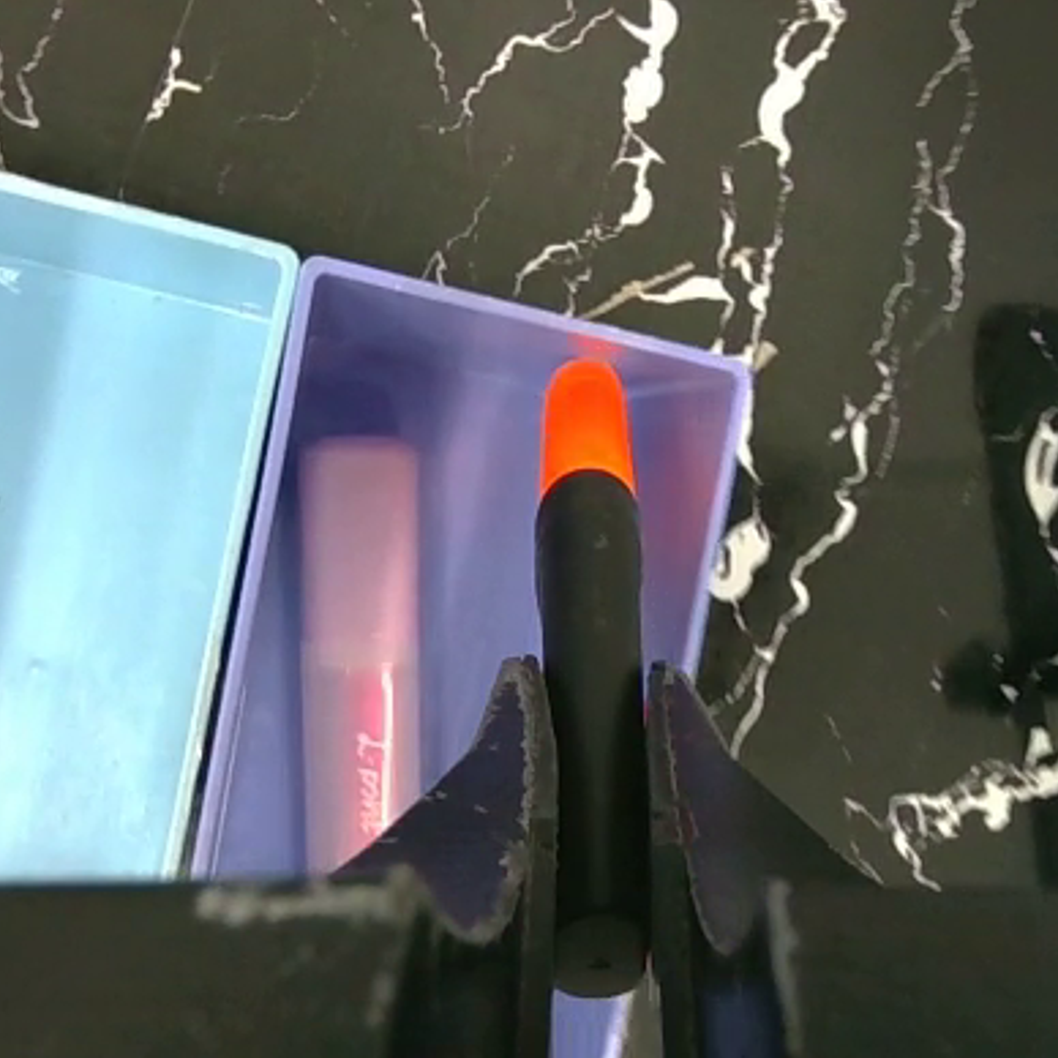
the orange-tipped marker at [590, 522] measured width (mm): 12
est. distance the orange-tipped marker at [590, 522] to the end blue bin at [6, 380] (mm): 128
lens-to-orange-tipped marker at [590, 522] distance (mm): 158
